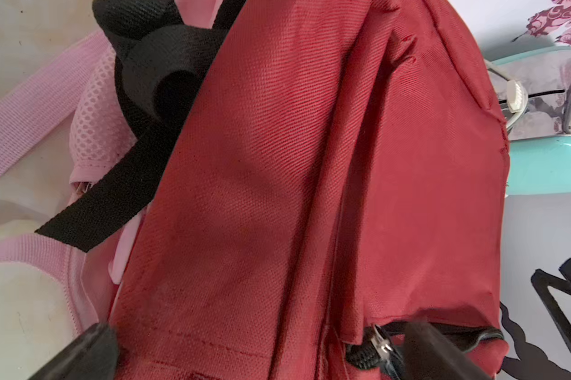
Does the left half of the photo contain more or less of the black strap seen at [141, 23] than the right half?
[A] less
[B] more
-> [B] more
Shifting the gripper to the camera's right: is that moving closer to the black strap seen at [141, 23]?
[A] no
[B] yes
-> [A] no
